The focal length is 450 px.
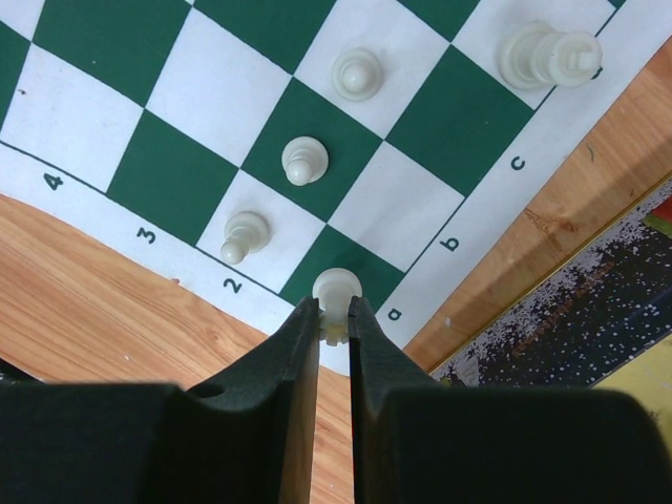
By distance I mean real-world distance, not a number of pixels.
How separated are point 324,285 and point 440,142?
6.4cm

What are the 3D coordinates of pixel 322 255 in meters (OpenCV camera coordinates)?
(-0.005, 0.001, 0.175)

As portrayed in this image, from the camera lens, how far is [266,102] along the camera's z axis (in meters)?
0.15

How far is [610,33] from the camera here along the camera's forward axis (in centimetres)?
13.8

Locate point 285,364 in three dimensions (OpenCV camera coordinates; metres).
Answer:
(-0.010, 0.022, 0.089)

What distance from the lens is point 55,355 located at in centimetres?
20.1

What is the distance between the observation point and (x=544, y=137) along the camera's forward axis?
0.501ft

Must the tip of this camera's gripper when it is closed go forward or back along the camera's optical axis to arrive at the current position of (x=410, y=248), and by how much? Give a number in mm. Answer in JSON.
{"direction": "forward", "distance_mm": 23}

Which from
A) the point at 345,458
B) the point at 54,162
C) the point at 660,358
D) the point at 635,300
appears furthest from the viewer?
the point at 345,458

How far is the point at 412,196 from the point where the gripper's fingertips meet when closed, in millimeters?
50

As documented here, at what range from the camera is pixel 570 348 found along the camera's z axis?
0.14 meters

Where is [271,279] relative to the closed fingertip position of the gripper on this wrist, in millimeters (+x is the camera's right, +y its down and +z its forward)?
(-25, -8, 30)

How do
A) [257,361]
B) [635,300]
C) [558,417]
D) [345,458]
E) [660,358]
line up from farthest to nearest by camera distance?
[345,458] → [660,358] → [635,300] → [257,361] → [558,417]

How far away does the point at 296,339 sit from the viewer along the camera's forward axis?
0.10m

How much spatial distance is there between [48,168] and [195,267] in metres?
0.06

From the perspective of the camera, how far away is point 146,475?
35mm

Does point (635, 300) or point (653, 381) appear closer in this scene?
point (635, 300)

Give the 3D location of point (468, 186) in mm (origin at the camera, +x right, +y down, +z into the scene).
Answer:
(48, -24, 161)

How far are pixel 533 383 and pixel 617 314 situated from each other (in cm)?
3.4

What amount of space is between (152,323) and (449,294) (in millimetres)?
124

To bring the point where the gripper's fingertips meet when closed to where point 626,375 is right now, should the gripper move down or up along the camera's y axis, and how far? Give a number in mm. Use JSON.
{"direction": "down", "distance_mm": 35}

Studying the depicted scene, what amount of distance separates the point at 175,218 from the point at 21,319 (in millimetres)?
86

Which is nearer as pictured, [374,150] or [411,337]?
[374,150]

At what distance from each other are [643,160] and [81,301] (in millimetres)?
223

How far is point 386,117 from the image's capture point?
0.15m

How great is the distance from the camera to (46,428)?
3.2 cm

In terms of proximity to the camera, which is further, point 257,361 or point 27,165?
point 27,165
